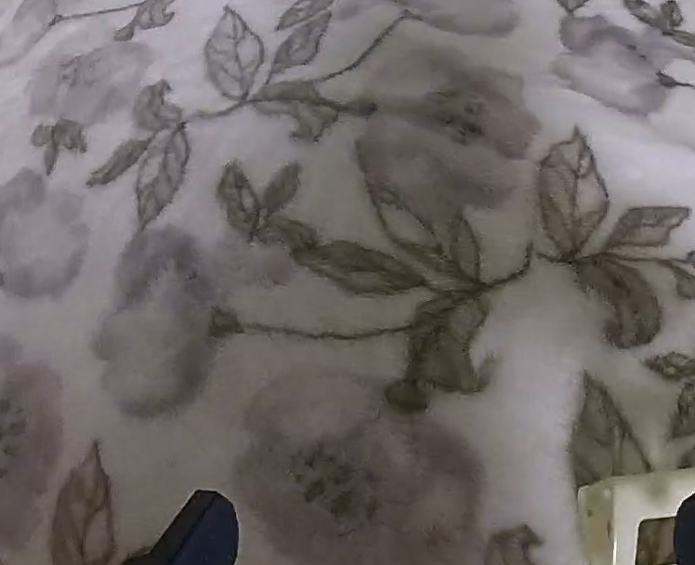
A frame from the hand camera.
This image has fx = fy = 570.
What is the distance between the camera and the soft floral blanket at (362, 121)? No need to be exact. Its depth is about 20 centimetres.
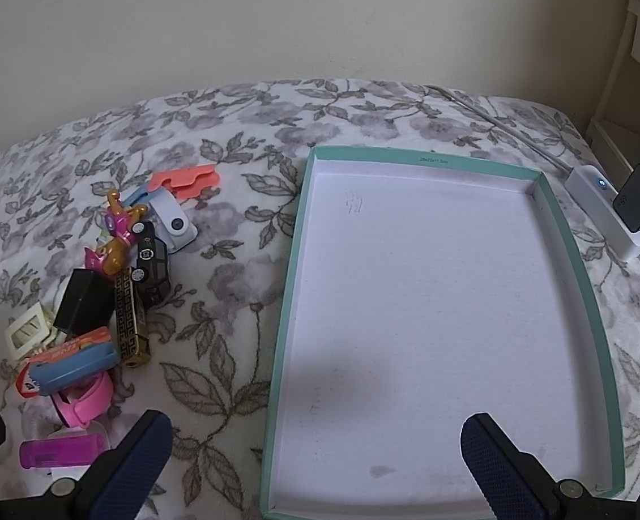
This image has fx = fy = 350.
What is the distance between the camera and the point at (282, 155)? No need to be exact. Its depth is about 35 centimetres.
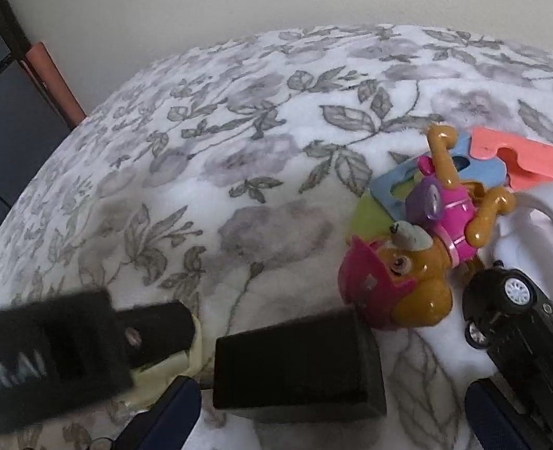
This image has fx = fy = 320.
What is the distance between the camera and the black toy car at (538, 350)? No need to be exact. Its depth is about 7 centimetres.
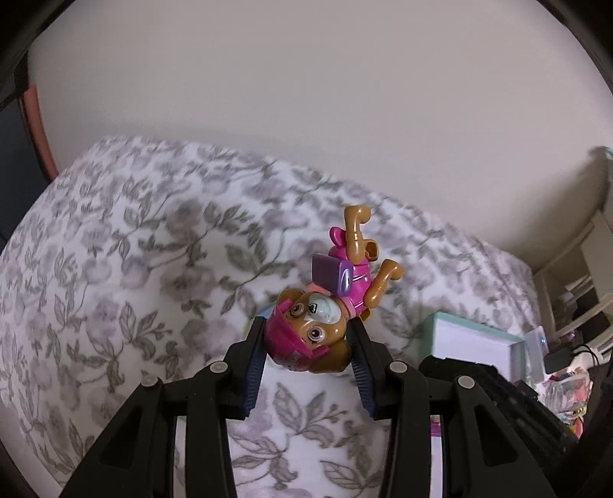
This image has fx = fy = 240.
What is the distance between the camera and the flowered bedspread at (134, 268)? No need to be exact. Its depth is about 26 centimetres.
